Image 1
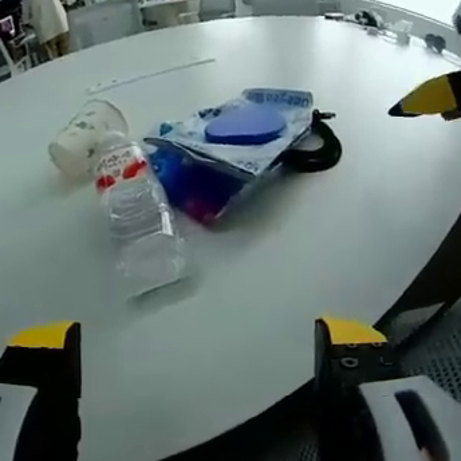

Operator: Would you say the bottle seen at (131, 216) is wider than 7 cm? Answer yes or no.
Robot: no
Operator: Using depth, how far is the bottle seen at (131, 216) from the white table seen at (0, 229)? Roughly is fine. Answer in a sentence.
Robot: The direct distance between the bottle seen at (131, 216) and the white table seen at (0, 229) works out to 19 cm.
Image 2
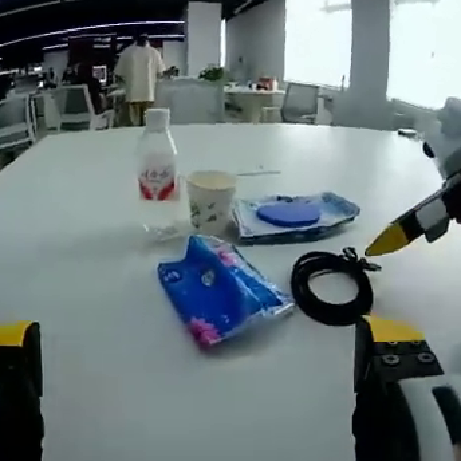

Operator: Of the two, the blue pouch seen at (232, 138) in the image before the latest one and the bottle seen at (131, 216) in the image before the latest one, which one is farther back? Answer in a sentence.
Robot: Of the blue pouch seen at (232, 138) in the image before the latest one and the bottle seen at (131, 216) in the image before the latest one, the one farther from the camera is the blue pouch.
